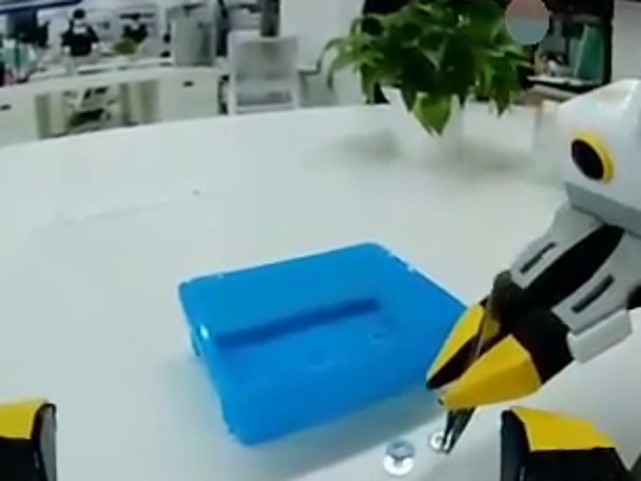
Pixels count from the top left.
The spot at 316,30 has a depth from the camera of 3166 millimeters.
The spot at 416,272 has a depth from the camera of 327 millimeters.
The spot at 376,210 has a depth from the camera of 578 millimeters.
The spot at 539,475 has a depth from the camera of 75 millimeters.
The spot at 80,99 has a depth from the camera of 3671 millimeters.
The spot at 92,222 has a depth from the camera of 502 millimeters.
